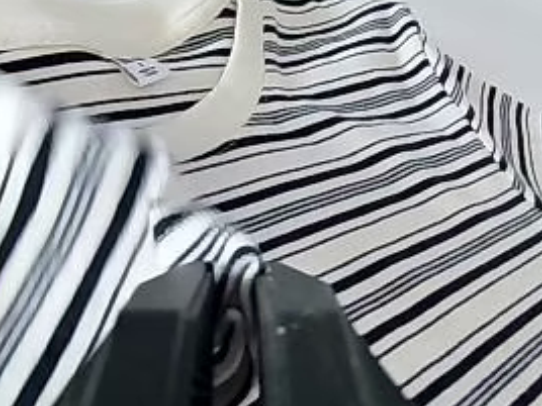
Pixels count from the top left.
[request] Looking at this photo, would you say pixel (13, 77) is nearer to the camera than pixel (156, 29)? Answer yes or no.
[reply] yes
[request] Give me the range from the camera to pixel (223, 211). Answer in a sentence.
[reply] The image puts pixel (223, 211) at a depth of 17.0 cm.
[request] What's the range from the camera to pixel (183, 285)? Answer in a sentence.
[reply] From the lens, pixel (183, 285) is about 8.1 cm away.
[request] Estimate the distance that separates pixel (223, 211) and pixel (425, 346). Answer in a sentence.
[reply] The real-world distance between pixel (223, 211) and pixel (425, 346) is approximately 6.9 cm.
[request] Is the separation between pixel (181, 122) and the camera under 50 cm? Answer yes or no.
[reply] yes
[request] How far is pixel (425, 346) from where the picture was taken? Answer in a sentence.
[reply] In this image, the depth of pixel (425, 346) is roughly 17.2 cm.
